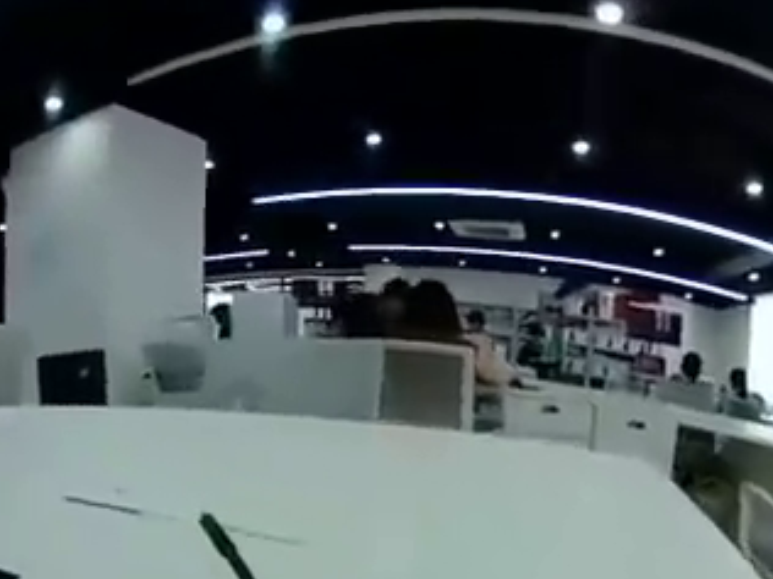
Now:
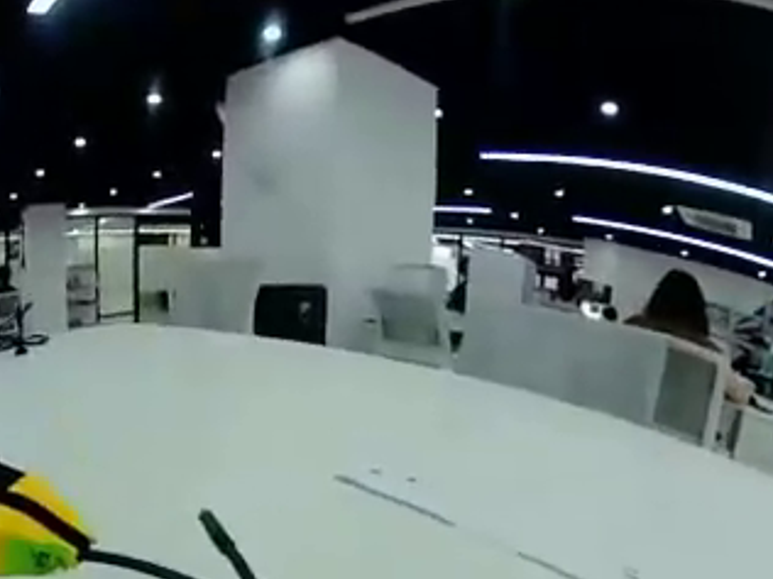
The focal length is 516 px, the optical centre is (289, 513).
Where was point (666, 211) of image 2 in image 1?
[438, 227]
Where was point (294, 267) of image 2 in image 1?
[73, 334]
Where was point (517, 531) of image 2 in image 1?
[190, 508]
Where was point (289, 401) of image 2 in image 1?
[43, 453]
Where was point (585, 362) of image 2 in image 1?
[312, 378]
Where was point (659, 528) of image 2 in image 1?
[326, 488]
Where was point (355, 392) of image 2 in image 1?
[101, 437]
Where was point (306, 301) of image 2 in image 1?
[86, 366]
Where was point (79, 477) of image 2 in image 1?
out of view
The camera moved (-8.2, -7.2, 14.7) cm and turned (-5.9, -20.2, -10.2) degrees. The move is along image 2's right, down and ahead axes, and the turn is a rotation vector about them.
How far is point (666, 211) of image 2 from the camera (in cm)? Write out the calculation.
Same point in image 1: (438, 227)
Lens distortion: too large to triangulate
Depth ≈ 386.7 cm
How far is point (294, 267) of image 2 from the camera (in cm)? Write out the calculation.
Same point in image 1: (73, 334)
Lens distortion: too large to triangulate
Depth ≈ 280.8 cm
